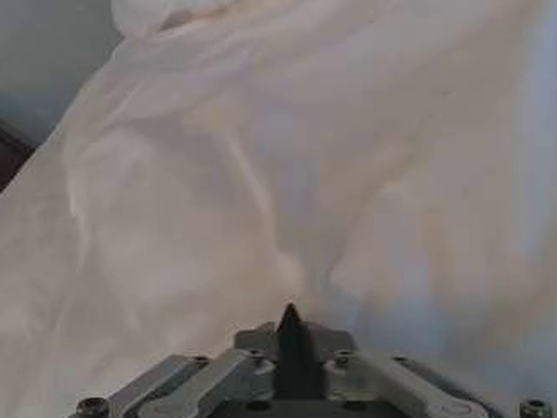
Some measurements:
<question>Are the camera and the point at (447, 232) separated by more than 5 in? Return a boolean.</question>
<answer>true</answer>
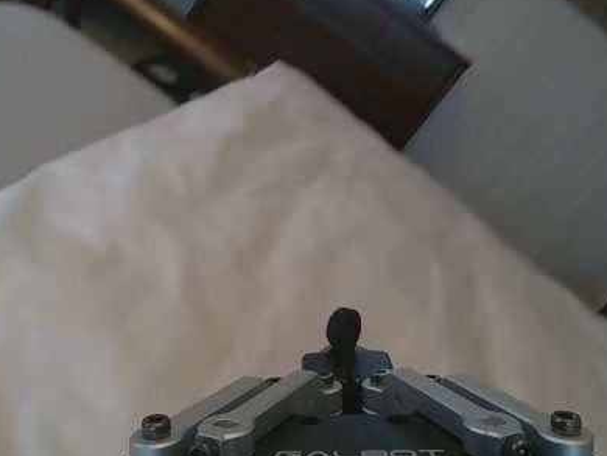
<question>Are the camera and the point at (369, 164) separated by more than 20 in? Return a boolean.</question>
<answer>true</answer>
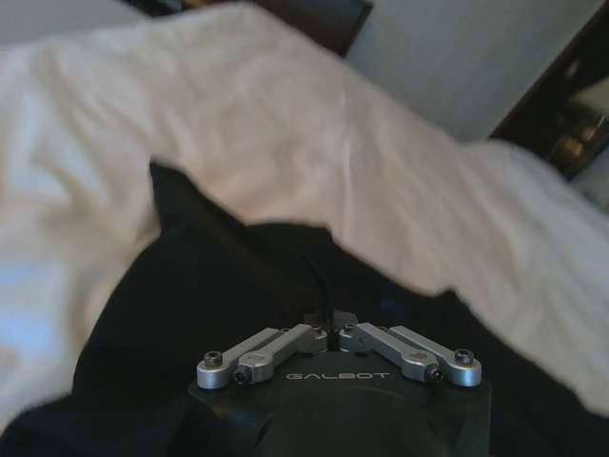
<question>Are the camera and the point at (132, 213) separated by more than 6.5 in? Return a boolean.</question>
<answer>true</answer>
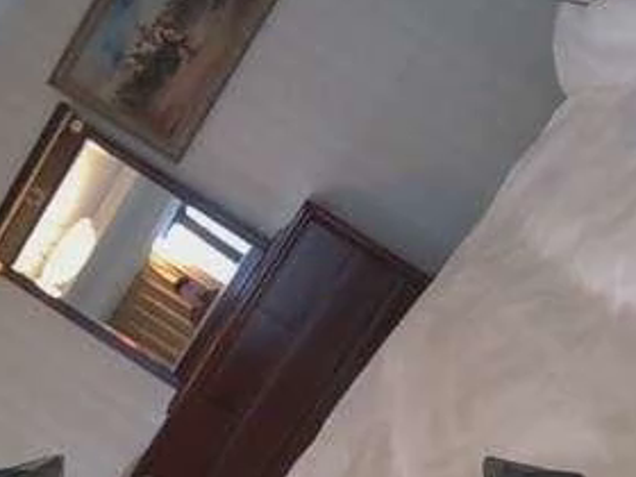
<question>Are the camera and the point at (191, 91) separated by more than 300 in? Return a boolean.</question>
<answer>false</answer>
